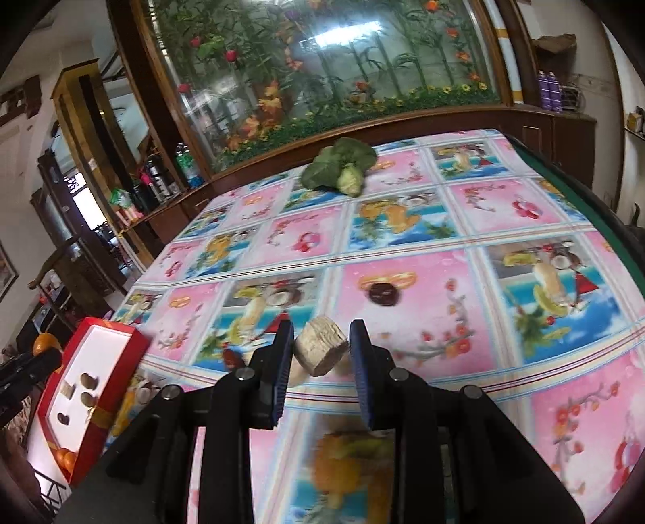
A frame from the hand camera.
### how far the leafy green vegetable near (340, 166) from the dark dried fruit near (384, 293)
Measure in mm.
249

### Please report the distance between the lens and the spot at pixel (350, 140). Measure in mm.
365

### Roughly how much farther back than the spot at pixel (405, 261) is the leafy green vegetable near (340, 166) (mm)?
143

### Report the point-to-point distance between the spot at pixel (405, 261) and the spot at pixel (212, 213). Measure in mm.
525

